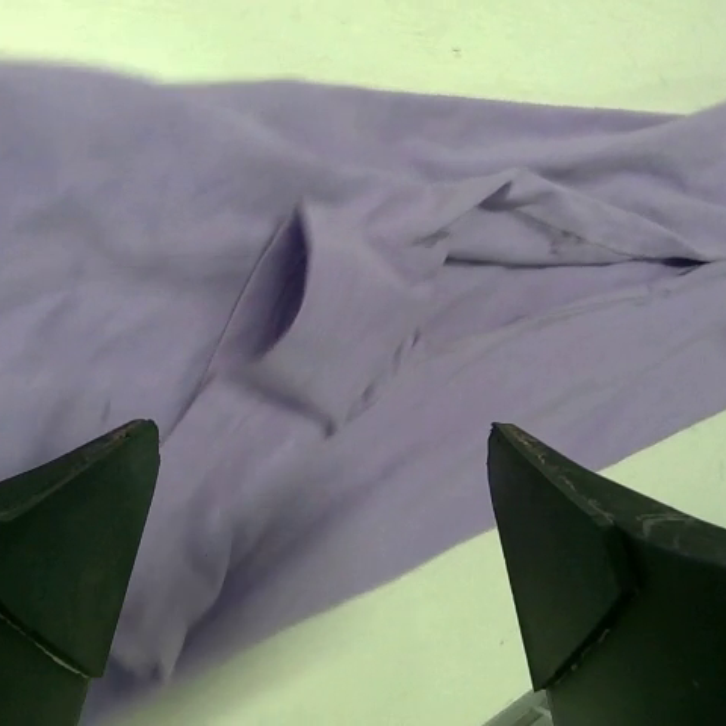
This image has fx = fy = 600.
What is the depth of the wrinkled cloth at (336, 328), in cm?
25.7
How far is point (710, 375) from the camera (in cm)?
42.0
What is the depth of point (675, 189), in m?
0.394
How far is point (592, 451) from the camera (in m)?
0.348
